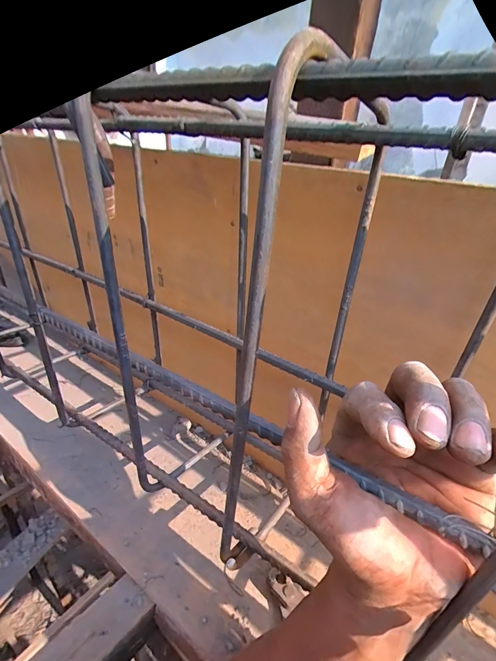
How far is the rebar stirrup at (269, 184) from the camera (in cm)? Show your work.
Edge pixels: (299, 33), (243, 552)
Real size ~ 39.4 cm
Size in pixels = sqrt((299 - 243)**2 + (552 - 33)**2) = 522 px
Focal length ~ 320 px
Distance from the camera = focal length * real size / size in pixels = 320 * 39.4 / 522 = 24.2 cm
